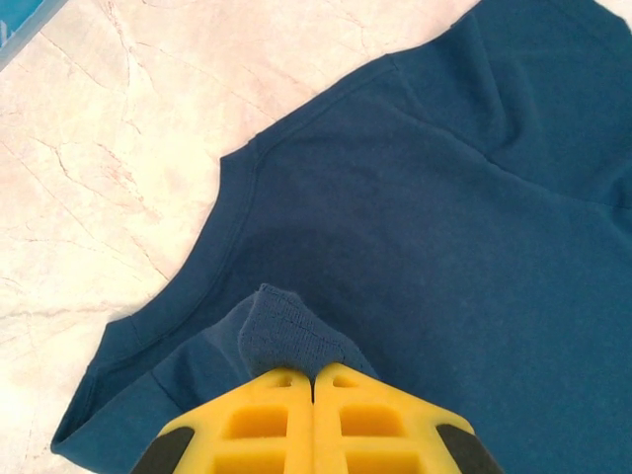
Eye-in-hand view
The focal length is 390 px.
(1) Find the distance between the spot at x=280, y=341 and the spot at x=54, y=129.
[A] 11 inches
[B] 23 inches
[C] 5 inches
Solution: A
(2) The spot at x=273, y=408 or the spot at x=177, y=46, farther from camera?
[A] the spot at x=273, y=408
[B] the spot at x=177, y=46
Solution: B
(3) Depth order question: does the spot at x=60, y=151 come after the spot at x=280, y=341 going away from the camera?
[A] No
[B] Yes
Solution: B
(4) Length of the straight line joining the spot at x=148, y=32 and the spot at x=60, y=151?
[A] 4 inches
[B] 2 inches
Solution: A
